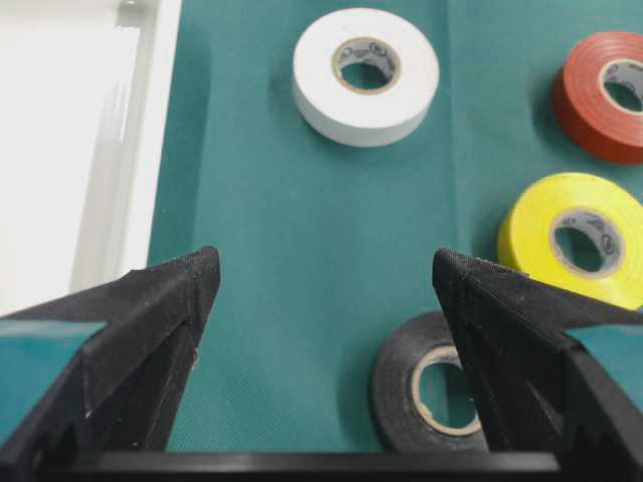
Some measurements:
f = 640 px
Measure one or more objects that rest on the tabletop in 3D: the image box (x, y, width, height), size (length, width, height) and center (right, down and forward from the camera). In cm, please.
white tape roll: [293, 8, 146, 139], [7.5, 7.2, 1.9], [2.2, -8.5, 33.6] cm

